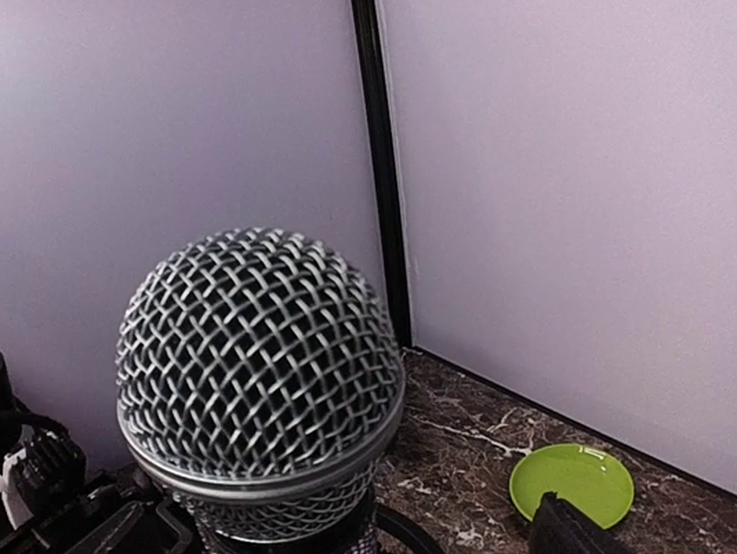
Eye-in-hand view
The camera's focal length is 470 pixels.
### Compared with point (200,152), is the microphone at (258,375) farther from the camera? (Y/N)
N

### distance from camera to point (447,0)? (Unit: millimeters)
Maybe 614 millimeters.

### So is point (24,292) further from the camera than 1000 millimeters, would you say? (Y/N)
N

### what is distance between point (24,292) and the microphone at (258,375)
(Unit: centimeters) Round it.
Looks like 64 centimeters.

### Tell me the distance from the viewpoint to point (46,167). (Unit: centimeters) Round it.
It's 51 centimeters away.

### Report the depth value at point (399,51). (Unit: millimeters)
Close to 730 millimeters.

